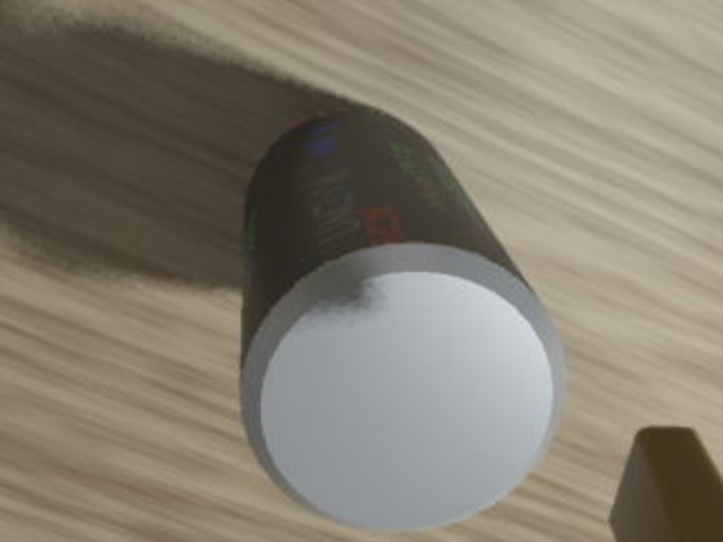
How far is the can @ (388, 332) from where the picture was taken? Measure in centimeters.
18.5
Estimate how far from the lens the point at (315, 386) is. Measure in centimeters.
18.8
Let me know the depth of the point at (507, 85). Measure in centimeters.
29.5
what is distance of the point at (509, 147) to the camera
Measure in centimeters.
30.2
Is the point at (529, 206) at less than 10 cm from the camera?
Nope.
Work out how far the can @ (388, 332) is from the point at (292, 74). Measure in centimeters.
12.6
